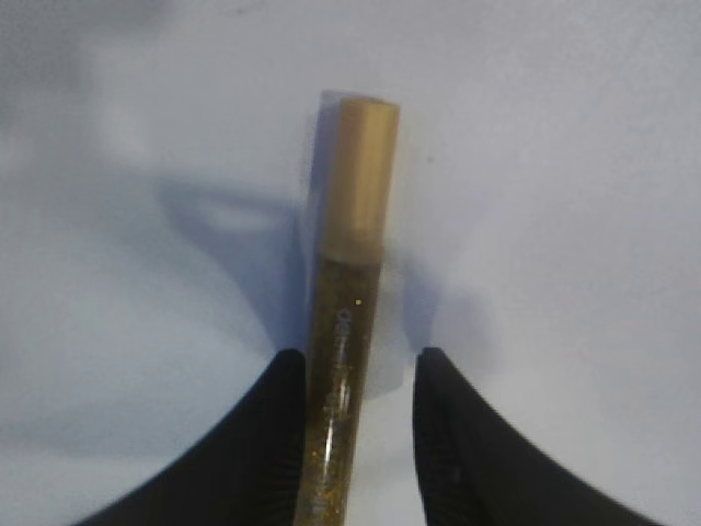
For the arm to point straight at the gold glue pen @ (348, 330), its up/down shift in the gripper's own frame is 1.8 cm up.
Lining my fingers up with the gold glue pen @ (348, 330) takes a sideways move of 0.3 cm to the left.
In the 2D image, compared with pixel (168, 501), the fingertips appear higher.
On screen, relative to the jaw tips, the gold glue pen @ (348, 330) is higher.
